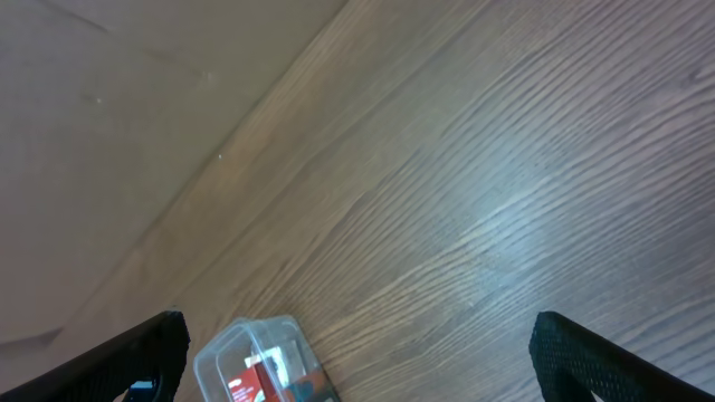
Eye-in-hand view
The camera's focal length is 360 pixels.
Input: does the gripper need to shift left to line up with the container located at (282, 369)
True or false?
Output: true
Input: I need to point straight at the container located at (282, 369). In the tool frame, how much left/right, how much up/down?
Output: left by 95 mm, down by 321 mm
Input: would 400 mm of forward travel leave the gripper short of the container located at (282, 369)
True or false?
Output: false
